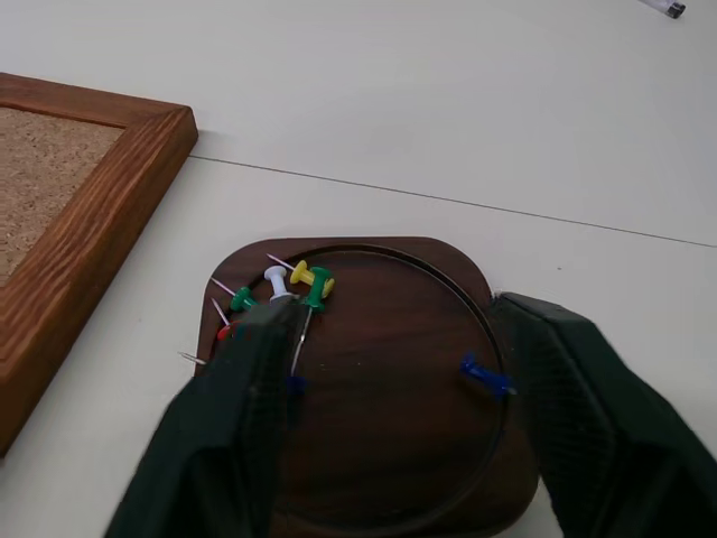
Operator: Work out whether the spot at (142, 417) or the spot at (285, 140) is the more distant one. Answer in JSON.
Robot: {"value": "spot at (285, 140)"}
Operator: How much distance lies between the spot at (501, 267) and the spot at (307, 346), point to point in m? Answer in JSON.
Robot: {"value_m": 0.085}
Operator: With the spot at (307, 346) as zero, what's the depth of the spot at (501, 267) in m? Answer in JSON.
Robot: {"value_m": 0.037}
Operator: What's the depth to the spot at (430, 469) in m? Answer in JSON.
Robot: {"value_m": 0.122}
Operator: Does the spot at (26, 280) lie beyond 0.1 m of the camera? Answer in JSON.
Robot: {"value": true}
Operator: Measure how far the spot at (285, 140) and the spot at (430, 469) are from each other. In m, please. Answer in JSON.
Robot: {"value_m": 0.151}
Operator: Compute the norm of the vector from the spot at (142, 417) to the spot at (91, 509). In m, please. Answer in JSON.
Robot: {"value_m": 0.025}
